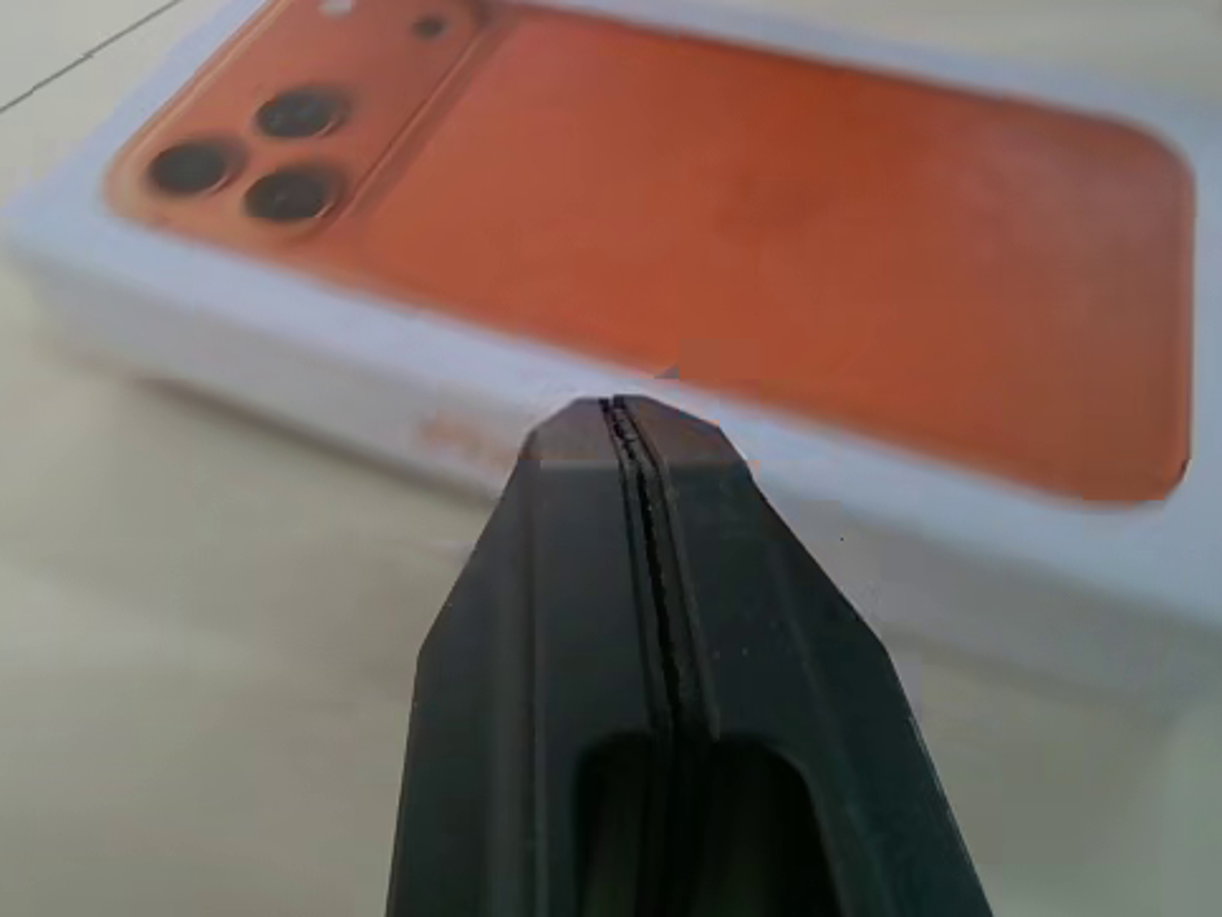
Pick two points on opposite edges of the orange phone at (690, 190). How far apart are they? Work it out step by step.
Physical span ≈ 17.3 cm
Edge pixels: (218, 51), (1186, 337)
Apparent span = √((1186 - 218)² + (337 - 51)²) = 1009 px
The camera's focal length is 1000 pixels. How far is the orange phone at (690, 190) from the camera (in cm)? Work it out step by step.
Depth = focal length · physical span / apparent span = 1000 · 17.3 / 1009 = 17.1 cm
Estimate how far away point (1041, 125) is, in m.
0.168
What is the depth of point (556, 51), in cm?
18.8
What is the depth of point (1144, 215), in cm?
15.3
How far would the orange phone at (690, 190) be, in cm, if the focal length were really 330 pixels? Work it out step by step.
Depth = focal length · physical span / apparent span = 330 · 17.3 / 1009 = 5.7 cm
